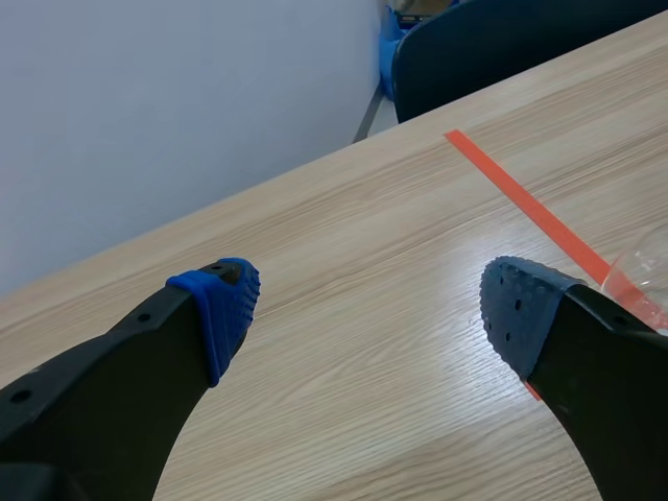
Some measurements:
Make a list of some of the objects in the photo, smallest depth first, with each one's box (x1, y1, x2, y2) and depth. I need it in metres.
1. red tape strip: [445, 129, 668, 329], 0.316 m
2. dark blue chair: [392, 0, 668, 122], 0.582 m

